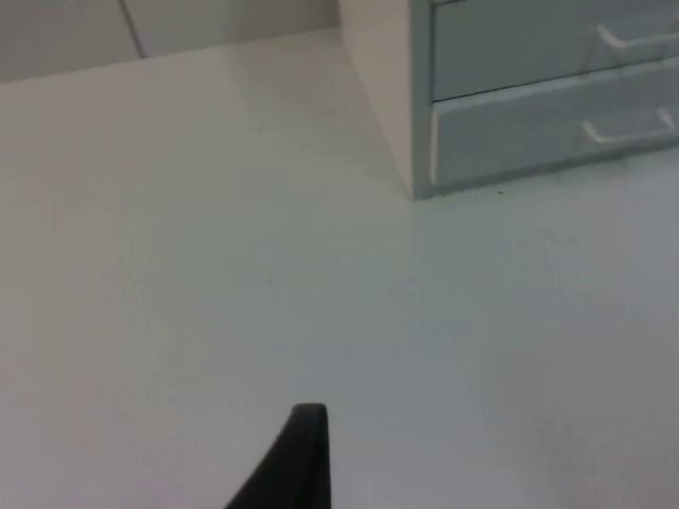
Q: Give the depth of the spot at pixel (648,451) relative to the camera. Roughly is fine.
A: roughly 40 cm
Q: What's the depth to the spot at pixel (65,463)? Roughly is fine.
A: roughly 42 cm
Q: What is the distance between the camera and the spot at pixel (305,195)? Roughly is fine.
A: roughly 57 cm
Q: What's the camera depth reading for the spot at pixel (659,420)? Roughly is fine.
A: roughly 42 cm
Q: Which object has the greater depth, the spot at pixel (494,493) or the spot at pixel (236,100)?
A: the spot at pixel (236,100)
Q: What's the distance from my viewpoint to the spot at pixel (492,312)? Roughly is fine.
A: roughly 48 cm
